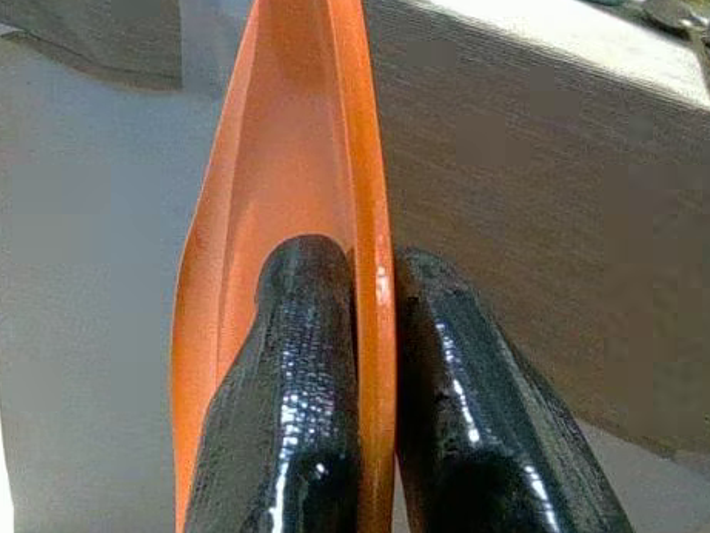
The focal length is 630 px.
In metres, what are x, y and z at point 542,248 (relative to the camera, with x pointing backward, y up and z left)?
(-0.311, 0.009, -0.091)

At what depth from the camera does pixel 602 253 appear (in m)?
0.30

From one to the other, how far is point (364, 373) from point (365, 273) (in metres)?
0.01

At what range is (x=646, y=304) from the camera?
0.31 metres

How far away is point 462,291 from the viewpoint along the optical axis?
0.08 metres

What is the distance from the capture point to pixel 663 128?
0.27 metres

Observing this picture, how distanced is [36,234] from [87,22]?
0.20m

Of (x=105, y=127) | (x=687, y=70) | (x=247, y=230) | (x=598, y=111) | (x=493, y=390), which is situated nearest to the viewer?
(x=493, y=390)

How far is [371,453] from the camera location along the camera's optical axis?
6.7 centimetres

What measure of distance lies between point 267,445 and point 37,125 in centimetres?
40.3

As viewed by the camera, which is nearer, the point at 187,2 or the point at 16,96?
the point at 187,2

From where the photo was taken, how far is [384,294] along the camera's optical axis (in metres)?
0.07

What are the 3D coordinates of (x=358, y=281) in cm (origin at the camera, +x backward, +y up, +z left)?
(-7.4, -0.2, 0.0)

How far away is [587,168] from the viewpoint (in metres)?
0.28

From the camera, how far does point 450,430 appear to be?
6.2cm

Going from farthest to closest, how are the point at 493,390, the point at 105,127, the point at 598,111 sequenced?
the point at 105,127, the point at 598,111, the point at 493,390

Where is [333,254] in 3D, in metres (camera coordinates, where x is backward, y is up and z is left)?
(-0.083, 0.002, 0.003)

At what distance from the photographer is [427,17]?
269mm

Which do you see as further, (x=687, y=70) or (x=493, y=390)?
(x=687, y=70)

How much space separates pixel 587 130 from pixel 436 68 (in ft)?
0.23

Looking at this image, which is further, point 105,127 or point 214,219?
point 105,127

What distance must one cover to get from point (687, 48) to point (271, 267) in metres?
0.37
